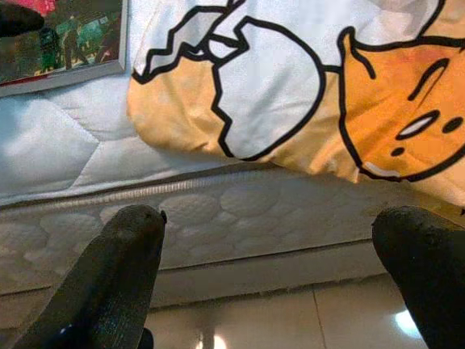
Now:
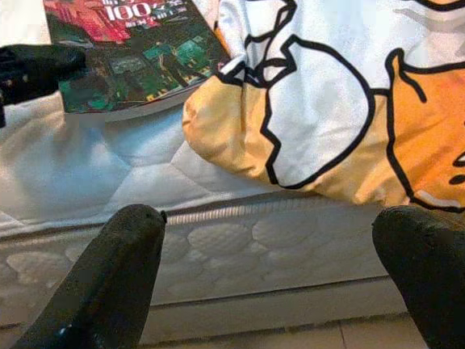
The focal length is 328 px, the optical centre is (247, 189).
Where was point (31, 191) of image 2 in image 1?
[1, 165]
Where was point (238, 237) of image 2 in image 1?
[206, 208]
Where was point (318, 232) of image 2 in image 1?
[282, 201]
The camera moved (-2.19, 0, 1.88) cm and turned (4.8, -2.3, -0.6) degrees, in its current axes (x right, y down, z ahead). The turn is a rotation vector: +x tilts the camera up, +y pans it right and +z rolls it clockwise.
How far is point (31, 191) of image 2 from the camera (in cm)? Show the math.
Match in image 1: (1, 165)
Lens distortion: small
Corrected for the turn = (1, 165) rotated by (-4.8, 2.3, 0.6) degrees = (22, 190)
Parallax in x = 22 - 31 = -9 px, too small to triangulate
Estimated depth ≈ 29.4 cm
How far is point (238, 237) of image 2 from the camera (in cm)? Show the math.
Match in image 1: (206, 208)
Lens distortion: small
Corrected for the turn = (206, 208) rotated by (-4.8, 2.3, 0.6) degrees = (219, 235)
Parallax in x = 219 - 238 = -19 px
Pixels from centre = 219 - 247 = -28 px
Depth = (focal length · move right - pixels from centre · move ahead) / parallax = (328 · (-2.19) - (-28) · 1.88) / (-19) = (-718.32 - (-52.64)) / (-19) = -665.68 / (-19) = 35.0 cm
